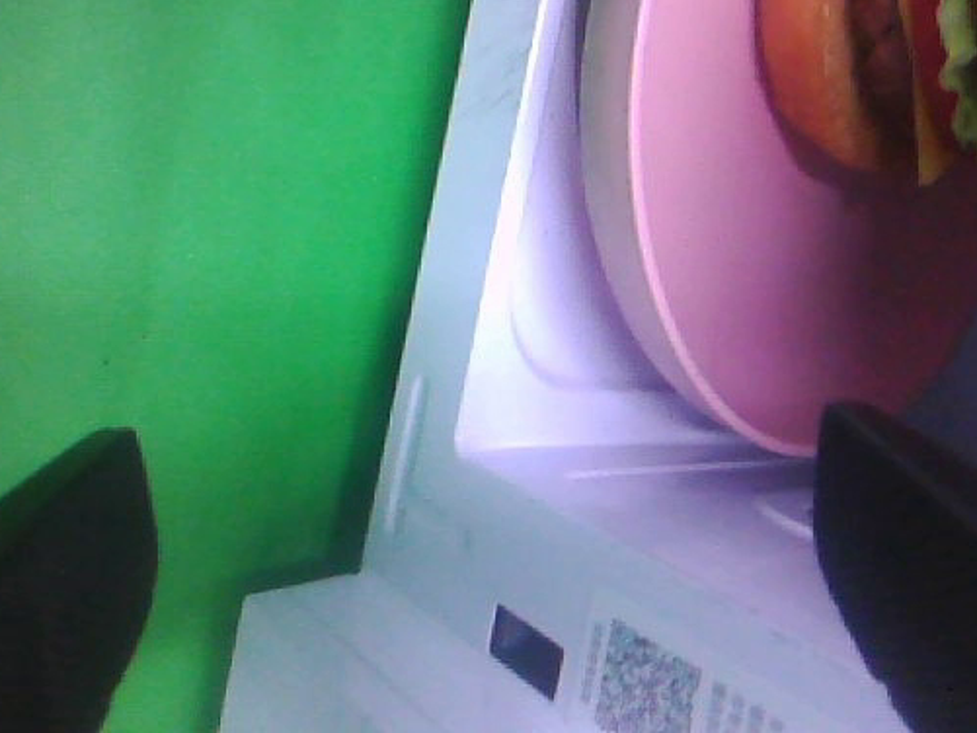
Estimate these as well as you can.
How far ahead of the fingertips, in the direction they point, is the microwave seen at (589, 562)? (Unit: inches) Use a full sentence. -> The microwave lies ahead of the gripper tips, along the gripper axis, by 2.4in.
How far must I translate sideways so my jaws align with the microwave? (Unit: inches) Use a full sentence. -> Measured sideways from the fingers, the position of the microwave is 1.0in to the right.
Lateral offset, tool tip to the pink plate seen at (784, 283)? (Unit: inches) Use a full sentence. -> For the fingers to line up with the pink plate, the hand should shift 3.9in to the right.
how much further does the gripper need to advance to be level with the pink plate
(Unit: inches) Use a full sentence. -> The remaining forward travel before the fingers are even with the pink plate is 6.7in.
